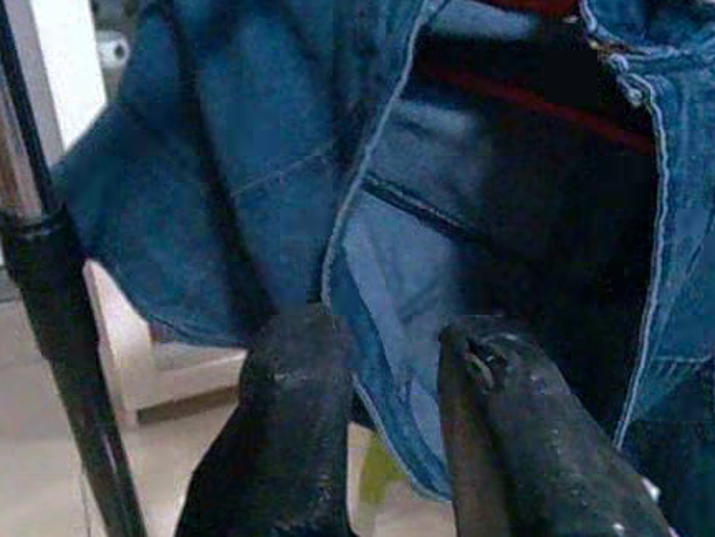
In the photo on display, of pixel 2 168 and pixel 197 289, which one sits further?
pixel 197 289

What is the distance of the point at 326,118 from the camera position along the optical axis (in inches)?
12.47

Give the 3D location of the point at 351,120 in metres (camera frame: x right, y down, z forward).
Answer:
(-0.002, -0.066, 0.306)

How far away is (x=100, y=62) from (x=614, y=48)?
673mm

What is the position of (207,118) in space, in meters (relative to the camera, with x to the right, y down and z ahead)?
(-0.077, -0.077, 0.348)

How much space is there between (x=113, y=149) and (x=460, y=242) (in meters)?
0.21

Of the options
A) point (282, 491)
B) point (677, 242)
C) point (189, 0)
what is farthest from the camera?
point (189, 0)

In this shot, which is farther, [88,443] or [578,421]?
[88,443]

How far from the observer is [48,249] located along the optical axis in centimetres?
27.1

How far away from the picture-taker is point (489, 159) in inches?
13.45

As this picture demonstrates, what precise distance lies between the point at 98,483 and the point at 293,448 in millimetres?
324

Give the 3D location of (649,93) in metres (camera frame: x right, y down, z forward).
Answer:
(0.098, -0.058, 0.230)

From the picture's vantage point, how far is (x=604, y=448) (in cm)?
6.7

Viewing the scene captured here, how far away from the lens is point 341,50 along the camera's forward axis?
30.7cm

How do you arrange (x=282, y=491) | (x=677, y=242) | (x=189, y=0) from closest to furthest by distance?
(x=282, y=491) → (x=677, y=242) → (x=189, y=0)

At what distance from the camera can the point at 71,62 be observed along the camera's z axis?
742 mm

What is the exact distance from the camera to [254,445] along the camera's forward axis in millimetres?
67

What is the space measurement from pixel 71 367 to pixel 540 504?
286 mm

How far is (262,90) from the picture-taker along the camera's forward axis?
12.96 inches

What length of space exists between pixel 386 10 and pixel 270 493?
260 millimetres

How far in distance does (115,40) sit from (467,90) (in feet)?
1.97

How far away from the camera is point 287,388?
2.90 inches

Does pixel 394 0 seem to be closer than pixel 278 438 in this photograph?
No
